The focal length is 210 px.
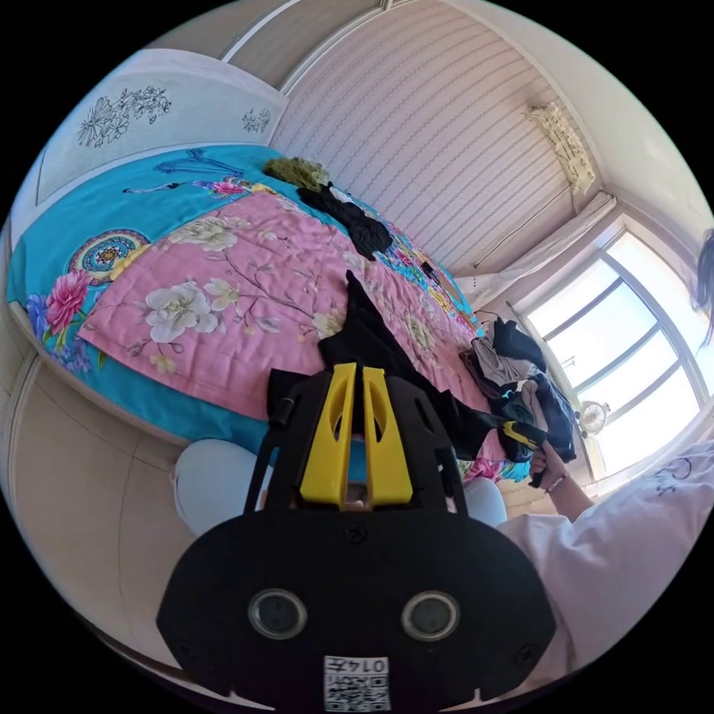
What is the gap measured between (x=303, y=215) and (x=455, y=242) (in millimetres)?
1957

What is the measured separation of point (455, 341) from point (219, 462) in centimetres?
106.8

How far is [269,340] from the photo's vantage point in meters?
0.388

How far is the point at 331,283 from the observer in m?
0.620

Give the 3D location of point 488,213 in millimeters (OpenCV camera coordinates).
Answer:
(1383, -1549, 1748)

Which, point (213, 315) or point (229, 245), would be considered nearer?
point (213, 315)

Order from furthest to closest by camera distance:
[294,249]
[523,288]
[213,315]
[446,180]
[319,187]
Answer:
[523,288] → [446,180] → [319,187] → [294,249] → [213,315]

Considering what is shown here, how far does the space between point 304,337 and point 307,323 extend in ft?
0.136

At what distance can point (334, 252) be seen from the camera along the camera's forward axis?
745 millimetres

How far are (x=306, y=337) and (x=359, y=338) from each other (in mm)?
134

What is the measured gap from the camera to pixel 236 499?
9.73 inches

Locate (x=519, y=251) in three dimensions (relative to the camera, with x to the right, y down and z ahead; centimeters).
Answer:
(197.2, -131.9, 199.7)

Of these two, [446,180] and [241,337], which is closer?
[241,337]

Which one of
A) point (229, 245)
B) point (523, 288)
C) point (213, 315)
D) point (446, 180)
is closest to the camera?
point (213, 315)

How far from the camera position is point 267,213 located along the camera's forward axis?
0.641 metres

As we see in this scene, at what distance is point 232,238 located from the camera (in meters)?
0.469

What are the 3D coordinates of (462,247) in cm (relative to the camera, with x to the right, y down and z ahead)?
(118.2, -125.7, 209.6)

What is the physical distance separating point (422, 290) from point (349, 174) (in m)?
1.464

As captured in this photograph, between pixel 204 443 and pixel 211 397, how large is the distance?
0.252 feet

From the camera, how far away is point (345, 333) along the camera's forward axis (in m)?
0.514

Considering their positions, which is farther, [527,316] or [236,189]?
[527,316]

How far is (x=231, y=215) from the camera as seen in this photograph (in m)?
0.524

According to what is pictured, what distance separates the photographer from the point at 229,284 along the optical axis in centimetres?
38.2
